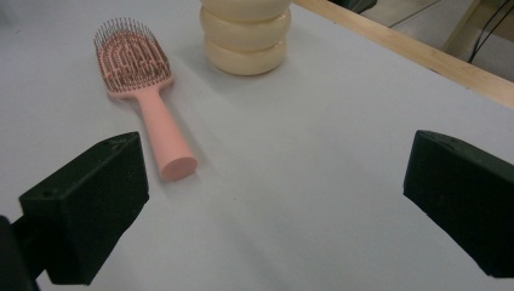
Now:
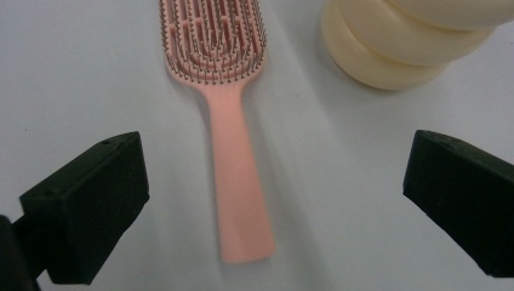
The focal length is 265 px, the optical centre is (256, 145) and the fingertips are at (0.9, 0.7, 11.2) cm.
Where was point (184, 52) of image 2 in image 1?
[119, 82]
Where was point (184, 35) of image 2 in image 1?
[118, 75]
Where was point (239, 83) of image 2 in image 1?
[156, 85]
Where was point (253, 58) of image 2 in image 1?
[164, 74]
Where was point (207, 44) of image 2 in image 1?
[133, 74]
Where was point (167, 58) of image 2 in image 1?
[108, 89]
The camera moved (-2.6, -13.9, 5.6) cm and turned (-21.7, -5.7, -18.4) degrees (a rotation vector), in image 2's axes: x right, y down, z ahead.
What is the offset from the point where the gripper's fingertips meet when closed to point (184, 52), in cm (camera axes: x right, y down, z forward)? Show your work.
Match in image 1: (119, 82)
Lens distortion: small
Without the rotation = (119, 82) rotated by (21.7, 5.7, 18.4) degrees = (174, -80)
Parallax in y = -80 - 52 = -132 px
Pixels from centre = -80 - 145 = -225 px
Depth = (focal length * move down - pixels from centre * move ahead) / parallax = (265 * (-13.9) - (-225) * 5.6) / (-132) = (-3683.5 - (-1260)) / (-132) = -2423.5 / (-132) = 18.4 cm
Right of the camera = (x - centre x) * depth / focal length = (184 - 256) * 18.4 / 265 = -5.0 cm
Down from the camera = (y - centre y) * depth / focal length = (52 - 145) * 18.4 / 265 = -6.5 cm
From the fingertips = (right, down, depth) - fingertips = (-5.0, -6.5, 18.4) - (0.9, 0.7, 11.2) = (-5.9, -7.2, 7.2) cm
Would closing now pinch that exact spot? no
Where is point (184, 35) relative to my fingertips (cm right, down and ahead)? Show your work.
Match in image 1: (118, 75)
Lens distortion: small
Without the rotation = (118, 75) rotated by (21.7, 5.7, 18.4) degrees = (174, -90)
Parallax in y = -90 - 35 = -125 px
Pixels from centre = -90 - 145 = -235 px
Depth = (focal length * move down - pixels from centre * move ahead) / parallax = (265 * (-13.9) - (-235) * 5.6) / (-125) = (-3683.5 - (-1316)) / (-125) = -2367.5 / (-125) = 18.9 cm
Right of the camera = (x - centre x) * depth / focal length = (184 - 256) * 18.9 / 265 = -5.1 cm
Down from the camera = (y - centre y) * depth / focal length = (35 - 145) * 18.9 / 265 = -7.8 cm
From the fingertips = (right, down, depth) - fingertips = (-5.1, -7.8, 18.9) - (0.9, 0.7, 11.2) = (-6.0, -8.5, 7.7) cm
Would closing now pinch that exact spot? no
